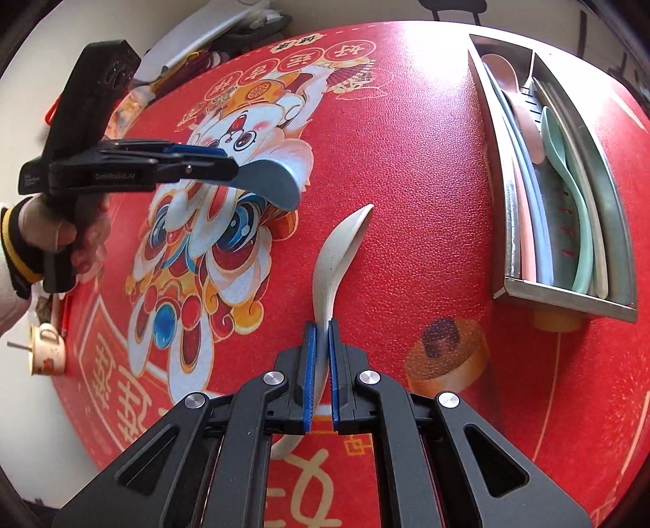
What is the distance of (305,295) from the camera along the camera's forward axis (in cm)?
14.9

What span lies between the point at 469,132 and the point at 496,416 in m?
0.192

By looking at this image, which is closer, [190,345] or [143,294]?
[190,345]

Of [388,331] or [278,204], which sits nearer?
[388,331]

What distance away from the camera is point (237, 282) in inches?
6.65

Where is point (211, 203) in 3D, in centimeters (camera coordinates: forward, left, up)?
(20.8, 9.9, 6.1)

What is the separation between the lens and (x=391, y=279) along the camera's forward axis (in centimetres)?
13.6

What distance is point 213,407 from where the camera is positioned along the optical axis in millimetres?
67

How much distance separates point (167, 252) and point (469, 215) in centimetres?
25.1

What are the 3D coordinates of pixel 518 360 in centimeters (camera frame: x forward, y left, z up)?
(9.6, -10.6, -4.8)

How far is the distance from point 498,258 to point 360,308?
0.083 metres

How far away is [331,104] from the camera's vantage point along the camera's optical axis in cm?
20.2

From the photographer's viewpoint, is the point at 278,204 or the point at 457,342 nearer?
the point at 457,342

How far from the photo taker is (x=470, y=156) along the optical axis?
0.141m

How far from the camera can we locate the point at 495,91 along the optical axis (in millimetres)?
135

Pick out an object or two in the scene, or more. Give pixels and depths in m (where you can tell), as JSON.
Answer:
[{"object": "long stainless steel utensil tray", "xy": [569, 299]}, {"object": "cartoon rabbit", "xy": [252, 122], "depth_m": 0.235}, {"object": "small cream mug", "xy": [47, 351]}, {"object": "cream-white plastic spoon", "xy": [339, 252], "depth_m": 0.127}]

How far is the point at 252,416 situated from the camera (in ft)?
0.197

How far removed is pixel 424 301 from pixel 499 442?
8.9cm
